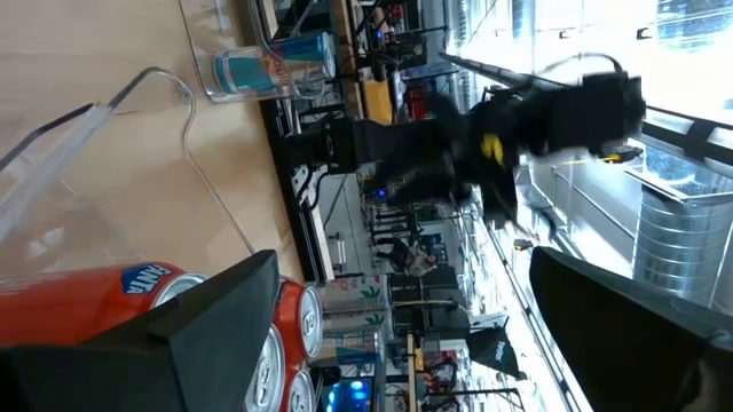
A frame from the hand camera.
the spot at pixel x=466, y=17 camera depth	394.4 cm.
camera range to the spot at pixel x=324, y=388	61.9 cm.
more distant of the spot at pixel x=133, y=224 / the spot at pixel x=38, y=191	The spot at pixel x=133, y=224.
